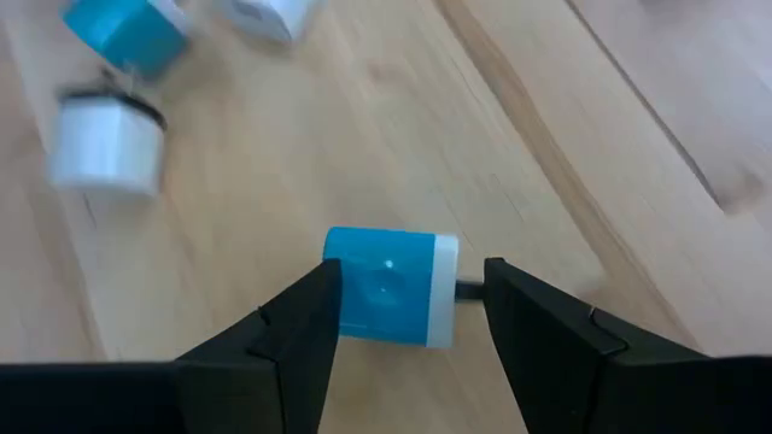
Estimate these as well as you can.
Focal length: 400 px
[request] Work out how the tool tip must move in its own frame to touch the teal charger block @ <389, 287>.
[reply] Left by 0.9 cm / down by 0.3 cm / forward by 0.2 cm
